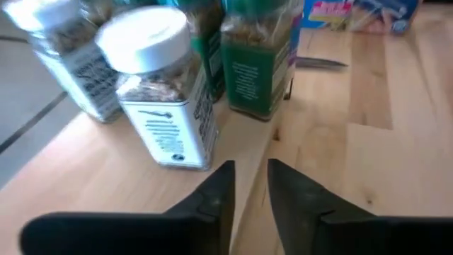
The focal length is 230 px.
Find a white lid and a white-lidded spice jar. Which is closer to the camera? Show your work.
White lid: at (37, 15), depth ≈ 14.9 cm
White-lidded spice jar: at (144, 38), depth ≈ 10.7 cm
Comparison: 10.7 < 14.9
Closer: white-lidded spice jar
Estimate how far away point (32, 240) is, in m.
0.035
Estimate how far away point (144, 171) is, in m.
0.183
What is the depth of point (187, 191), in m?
0.168
